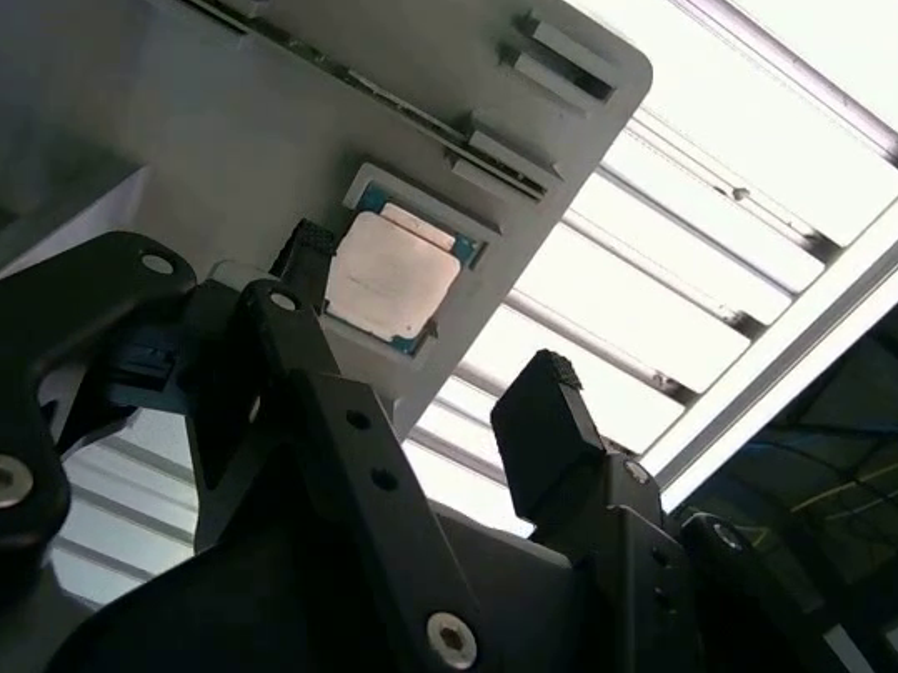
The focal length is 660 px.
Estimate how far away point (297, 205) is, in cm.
24.5
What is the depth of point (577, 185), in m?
0.24
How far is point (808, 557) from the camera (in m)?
1.30
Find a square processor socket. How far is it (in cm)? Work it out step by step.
Location: (395, 265)
Edges: (362, 331), (420, 218)
Apparent size = sqrt((420 - 362)^2 + (331 - 218)^2) = 127 px
Real size: about 4.9 cm
Distance = focal length * real size / apparent size = 660 * 4.9 / 127 = 25.5 cm
